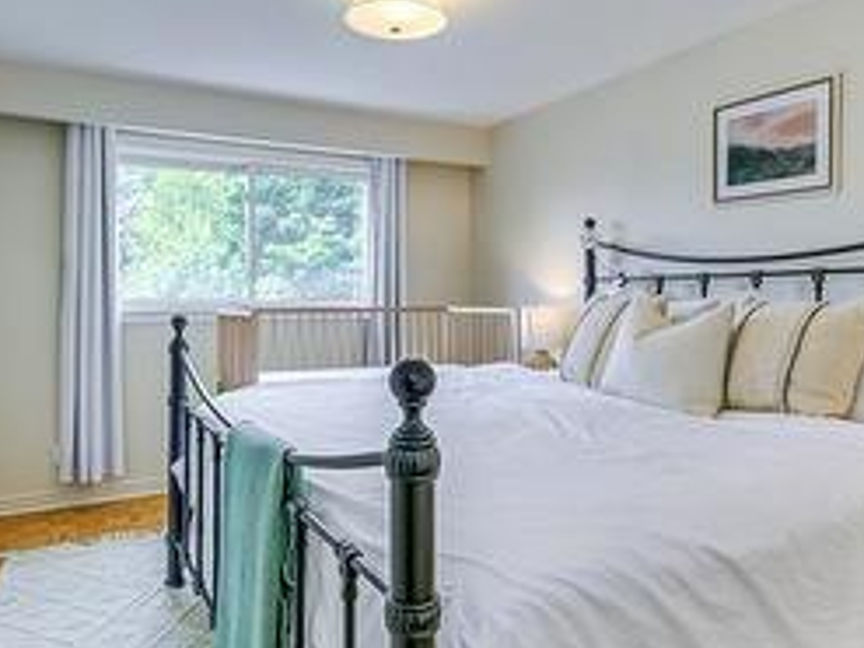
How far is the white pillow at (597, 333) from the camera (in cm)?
307.8
